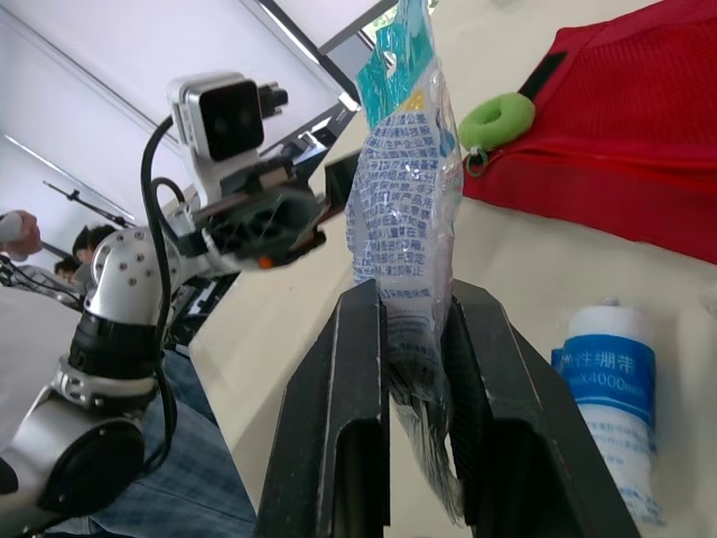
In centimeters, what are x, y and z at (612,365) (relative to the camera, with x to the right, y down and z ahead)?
(10.2, 4.0, 17.6)

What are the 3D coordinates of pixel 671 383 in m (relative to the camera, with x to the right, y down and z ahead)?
(0.128, 0.048, 0.177)

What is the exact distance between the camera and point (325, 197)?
27.1cm

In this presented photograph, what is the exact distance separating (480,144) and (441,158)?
0.904 ft

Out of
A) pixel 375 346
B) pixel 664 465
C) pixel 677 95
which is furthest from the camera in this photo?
pixel 677 95

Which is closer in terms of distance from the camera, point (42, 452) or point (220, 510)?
point (42, 452)

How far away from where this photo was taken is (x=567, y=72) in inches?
12.90

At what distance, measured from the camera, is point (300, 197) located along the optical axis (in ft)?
0.829

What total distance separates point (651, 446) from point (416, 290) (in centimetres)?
15.0

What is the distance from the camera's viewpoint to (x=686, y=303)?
0.624 ft

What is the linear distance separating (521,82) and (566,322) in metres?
0.251

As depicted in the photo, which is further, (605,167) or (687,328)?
(605,167)

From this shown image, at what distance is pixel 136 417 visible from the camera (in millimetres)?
326

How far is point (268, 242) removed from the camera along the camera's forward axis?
0.261 meters

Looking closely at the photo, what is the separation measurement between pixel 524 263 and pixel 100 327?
289 mm

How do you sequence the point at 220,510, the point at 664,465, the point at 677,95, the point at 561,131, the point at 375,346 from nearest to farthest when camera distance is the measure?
the point at 375,346
the point at 664,465
the point at 677,95
the point at 561,131
the point at 220,510

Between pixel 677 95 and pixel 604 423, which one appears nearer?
pixel 604 423

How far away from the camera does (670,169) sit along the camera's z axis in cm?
21.8

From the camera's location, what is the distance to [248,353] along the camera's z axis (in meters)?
0.488

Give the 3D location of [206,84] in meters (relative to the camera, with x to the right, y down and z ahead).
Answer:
(-0.086, -0.102, 0.243)

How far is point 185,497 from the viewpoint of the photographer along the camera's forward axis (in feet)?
2.158

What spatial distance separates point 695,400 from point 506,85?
1.040 ft
